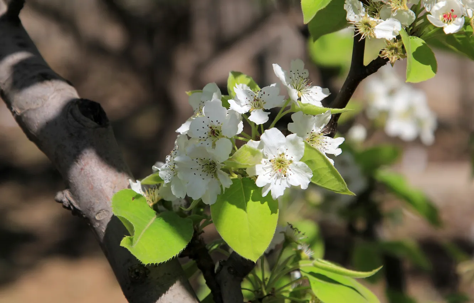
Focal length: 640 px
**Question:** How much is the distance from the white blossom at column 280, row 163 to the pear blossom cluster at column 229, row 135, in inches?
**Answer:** 1.0 in

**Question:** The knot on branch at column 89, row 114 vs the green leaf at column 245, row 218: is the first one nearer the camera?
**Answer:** no

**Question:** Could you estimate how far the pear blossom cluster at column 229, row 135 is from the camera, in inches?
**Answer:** 11.4 in

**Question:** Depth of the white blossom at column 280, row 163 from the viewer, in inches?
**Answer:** 11.3 in

